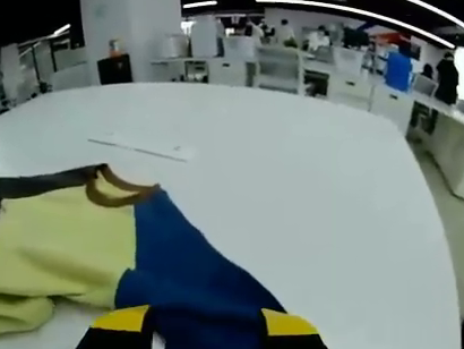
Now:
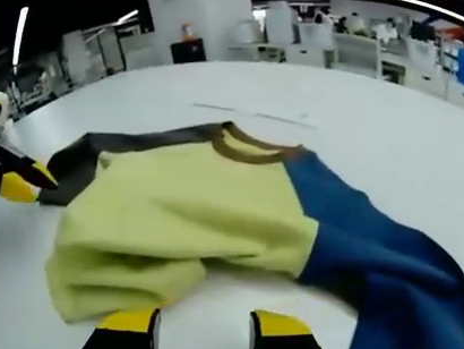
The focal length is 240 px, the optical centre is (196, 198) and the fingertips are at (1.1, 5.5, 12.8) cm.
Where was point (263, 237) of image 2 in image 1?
[86, 280]
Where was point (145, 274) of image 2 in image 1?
[16, 307]
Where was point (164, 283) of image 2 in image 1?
[28, 314]
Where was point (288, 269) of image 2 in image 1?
[107, 305]
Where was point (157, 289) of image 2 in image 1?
[24, 317]
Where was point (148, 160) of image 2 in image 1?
[35, 205]
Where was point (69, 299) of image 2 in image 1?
out of view
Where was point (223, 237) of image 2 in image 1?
[62, 280]
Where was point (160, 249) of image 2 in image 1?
[21, 290]
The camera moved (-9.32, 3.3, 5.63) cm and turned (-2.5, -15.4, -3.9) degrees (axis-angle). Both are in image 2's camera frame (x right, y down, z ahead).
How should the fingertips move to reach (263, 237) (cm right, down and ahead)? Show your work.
Match in image 1: (86, 280)
Lens distortion: too large to triangulate
Depth by eye ≈ 15.5 cm
Right of the camera ≈ 4.5 cm
Down from the camera ≈ 2.6 cm
From the fingertips = (right, down, depth) − fingertips = (4.5, 2.6, 15.5) − (1.1, 5.5, 12.8) = (3.4, -2.9, 2.7) cm
Between the fingers? no
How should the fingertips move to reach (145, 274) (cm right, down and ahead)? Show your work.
Match in image 1: (16, 307)
Lens distortion: too large to triangulate
Depth by eye ≈ 14.8 cm
Right of the camera ≈ -3.3 cm
Down from the camera ≈ 5.0 cm
From the fingertips = (right, down, depth) − fingertips = (-3.3, 5.0, 14.8) − (1.1, 5.5, 12.8) = (-4.4, -0.5, 2.0) cm
Between the fingers? no
